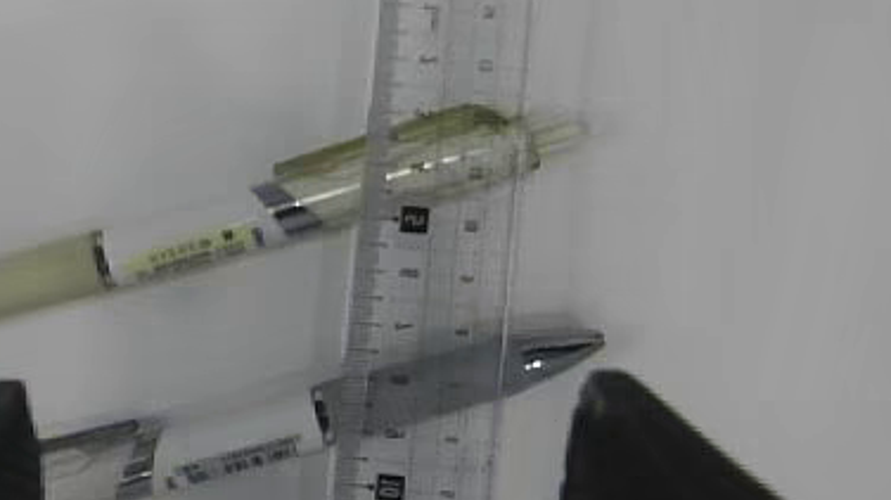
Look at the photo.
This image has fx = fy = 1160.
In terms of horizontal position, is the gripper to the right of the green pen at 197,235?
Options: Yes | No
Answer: Yes
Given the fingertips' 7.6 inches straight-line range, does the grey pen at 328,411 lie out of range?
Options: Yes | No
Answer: No
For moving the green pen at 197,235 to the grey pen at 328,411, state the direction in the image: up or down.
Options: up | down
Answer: down
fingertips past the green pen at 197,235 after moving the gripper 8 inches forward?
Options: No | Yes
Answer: Yes
